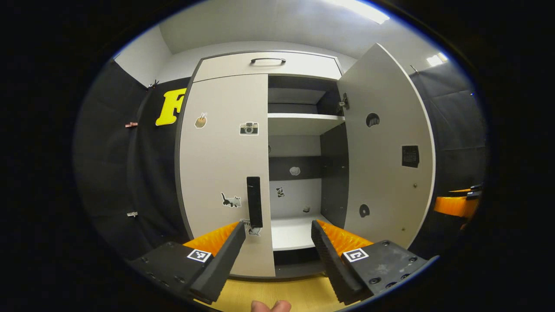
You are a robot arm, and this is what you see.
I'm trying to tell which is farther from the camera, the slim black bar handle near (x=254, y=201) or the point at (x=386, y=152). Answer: the slim black bar handle near (x=254, y=201)
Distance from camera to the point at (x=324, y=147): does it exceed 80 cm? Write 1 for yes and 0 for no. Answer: 0
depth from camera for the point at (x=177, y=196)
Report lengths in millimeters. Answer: 320 mm
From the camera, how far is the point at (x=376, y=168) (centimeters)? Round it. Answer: 24 cm
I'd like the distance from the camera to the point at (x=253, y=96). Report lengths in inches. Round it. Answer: 14 in
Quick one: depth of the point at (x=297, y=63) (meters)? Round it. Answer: 0.37 m
